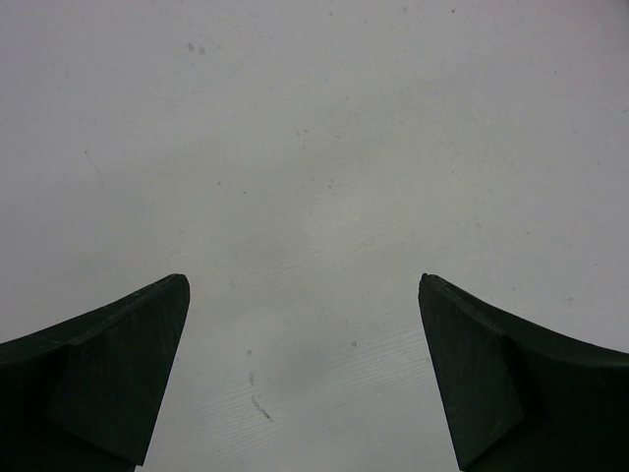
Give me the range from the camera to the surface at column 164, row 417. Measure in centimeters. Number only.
31.8
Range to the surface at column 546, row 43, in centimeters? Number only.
38.8
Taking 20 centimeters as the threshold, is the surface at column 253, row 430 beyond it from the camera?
yes
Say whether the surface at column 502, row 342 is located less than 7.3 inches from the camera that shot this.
yes
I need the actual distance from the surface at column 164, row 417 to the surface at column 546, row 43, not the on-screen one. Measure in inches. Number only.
20.0
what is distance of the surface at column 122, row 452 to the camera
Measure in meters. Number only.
0.101
